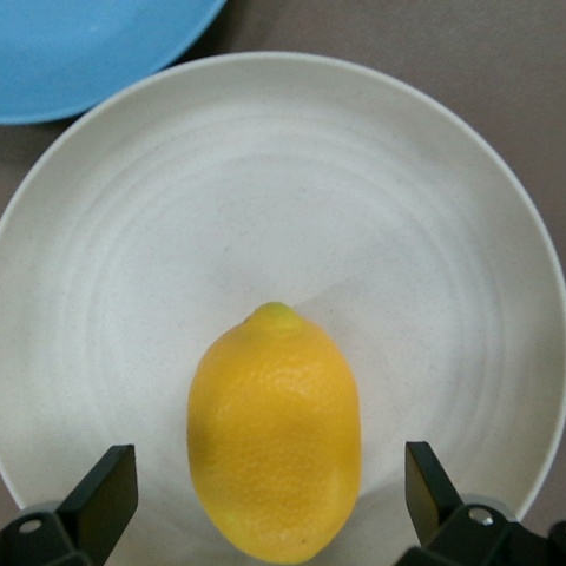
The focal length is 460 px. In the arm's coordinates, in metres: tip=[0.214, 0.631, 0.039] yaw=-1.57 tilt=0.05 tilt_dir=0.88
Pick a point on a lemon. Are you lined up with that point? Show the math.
Lemon: pixel (274, 432)
Spot straight below the gripper: (271, 450)
Offset right in the image ≈ 0.003 m
Offset up in the image ≈ 0.015 m
Image right, in the arm's axes = (cos(yaw), sin(yaw)) = (cos(-1.57), sin(-1.57)) = (0.001, -1.000)
Image up, in the arm's axes = (-sin(yaw), cos(yaw)) = (1.000, 0.001)
Move = offset right × image right + offset up × image up = 0.003 × (0.001, -1.000) + 0.015 × (1.000, 0.001) = (0.015, -0.003) m
New position = tip + move = (0.214, 0.631) + (0.015, -0.003) = (0.229, 0.628) m
Distance to move = √(0.015² + (-0.003)²) = 0.015 m
Lined up (within 0.02 m)? 0.015 < 0.02, so yes
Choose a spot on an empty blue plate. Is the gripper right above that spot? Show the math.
Empty blue plate: pixel (28, 48)
Spot straight below the gripper: (271, 450)
Offset right in the image ≈ -0.096 m
Offset up in the image ≈ 0.152 m
Image right, in the arm's axes = (cos(yaw), sin(yaw)) = (cos(-1.57), sin(-1.57)) = (0.001, -1.000)
Image up, in the arm's axes = (-sin(yaw), cos(yaw)) = (1.000, 0.001)
Move = offset right × image right + offset up × image up = -0.096 × (0.001, -1.000) + 0.152 × (1.000, 0.001) = (0.152, 0.096) m
New position = tip + move = (0.214, 0.631) + (0.152, 0.096) = (0.366, 0.727) m
Distance to move = √(0.152² + 0.096²) = 0.180 m
Lined up (within 0.02 m)? 0.180 ≥ 0.02, so no
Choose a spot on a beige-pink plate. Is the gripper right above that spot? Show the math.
Beige-pink plate: pixel (416, 223)
Spot straight below the gripper: (271, 450)
Offset right in the image ≈ 0.056 m
Offset up in the image ≈ 0.081 m
Image right, in the arm's axes = (cos(yaw), sin(yaw)) = (cos(-1.57), sin(-1.57)) = (0.001, -1.000)
Image up, in the arm's axes = (-sin(yaw), cos(yaw)) = (1.000, 0.001)
Move = offset right × image right + offset up × image up = 0.056 × (0.001, -1.000) + 0.081 × (1.000, 0.001) = (0.081, -0.056) m
New position = tip + move = (0.214, 0.631) + (0.081, -0.056) = (0.295, 0.575) m
Distance to move = √(0.081² + (-0.056)²) = 0.098 m
Lined up (within 0.02 m)? 0.098 ≥ 0.02, so no
